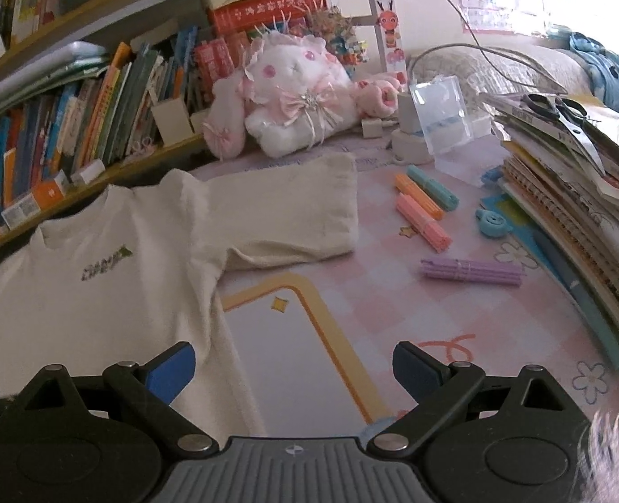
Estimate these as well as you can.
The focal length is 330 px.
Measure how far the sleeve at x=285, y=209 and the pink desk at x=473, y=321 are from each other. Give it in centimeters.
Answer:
about 21.2 cm
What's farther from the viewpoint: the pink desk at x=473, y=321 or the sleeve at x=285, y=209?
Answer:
the sleeve
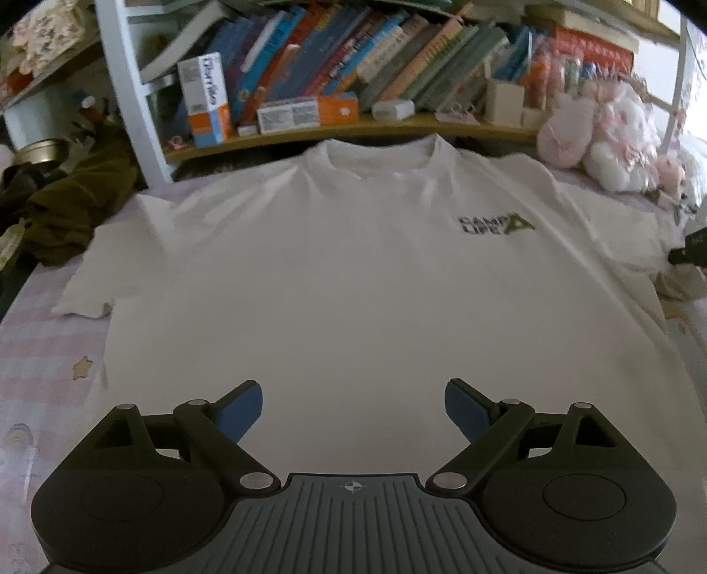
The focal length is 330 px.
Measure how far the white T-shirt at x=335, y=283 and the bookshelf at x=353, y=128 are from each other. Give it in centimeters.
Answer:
about 28.8 cm
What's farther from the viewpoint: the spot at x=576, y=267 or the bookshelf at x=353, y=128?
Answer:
the bookshelf at x=353, y=128
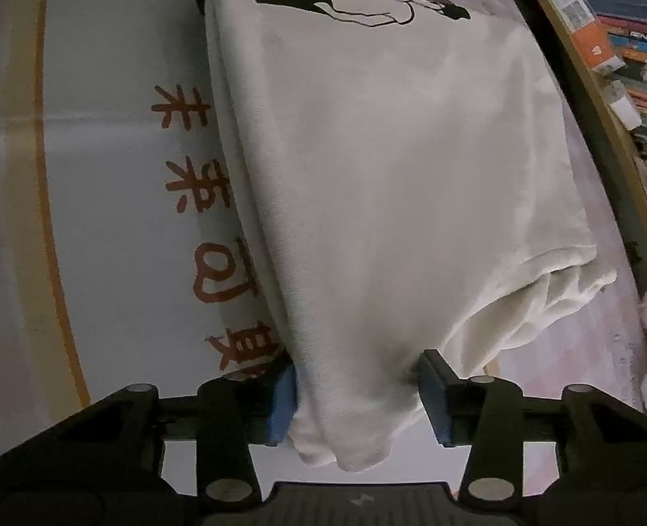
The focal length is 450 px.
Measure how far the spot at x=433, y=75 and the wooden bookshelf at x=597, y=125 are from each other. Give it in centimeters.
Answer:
about 39.6 cm
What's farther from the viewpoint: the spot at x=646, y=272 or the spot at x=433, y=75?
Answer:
the spot at x=646, y=272
